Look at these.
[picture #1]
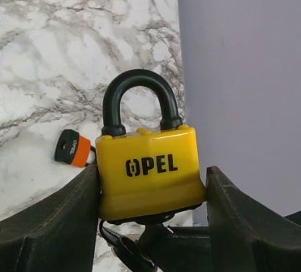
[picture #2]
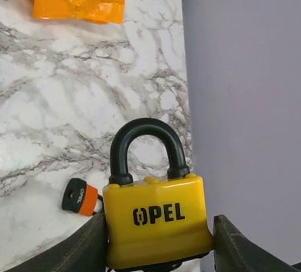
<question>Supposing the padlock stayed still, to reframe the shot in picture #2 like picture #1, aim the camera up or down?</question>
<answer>down</answer>
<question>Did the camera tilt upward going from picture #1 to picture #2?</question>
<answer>yes</answer>
